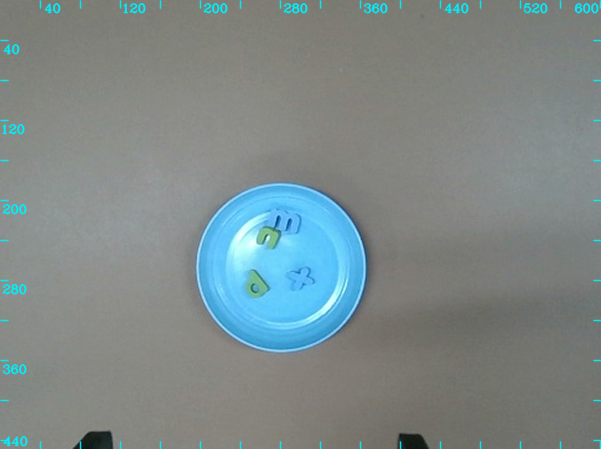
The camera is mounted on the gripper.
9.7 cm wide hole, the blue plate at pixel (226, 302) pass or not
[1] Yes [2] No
[2] No
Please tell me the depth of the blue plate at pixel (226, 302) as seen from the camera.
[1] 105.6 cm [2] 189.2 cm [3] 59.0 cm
[3] 59.0 cm
